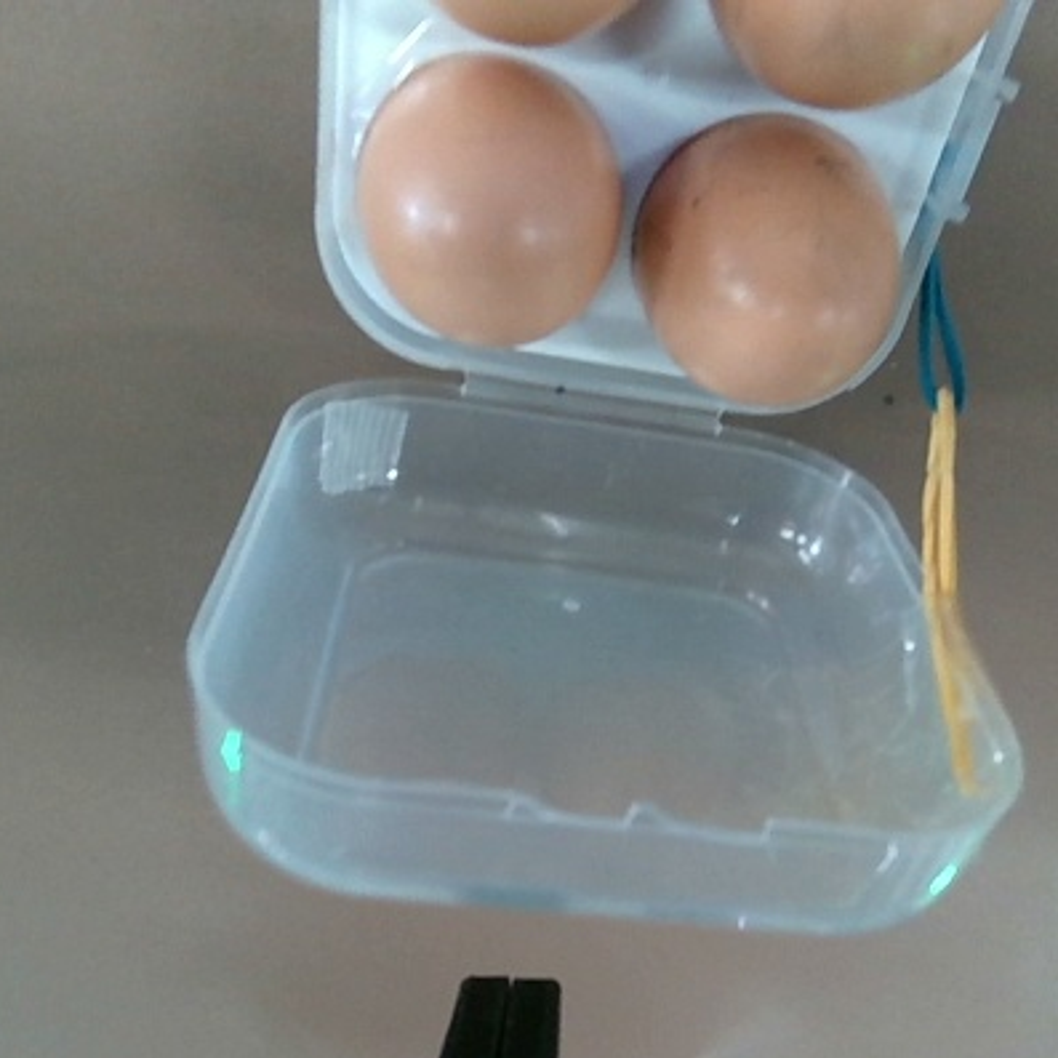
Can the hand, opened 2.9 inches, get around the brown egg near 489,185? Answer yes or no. yes
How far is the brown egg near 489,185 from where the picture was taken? That's 14.5 centimeters.
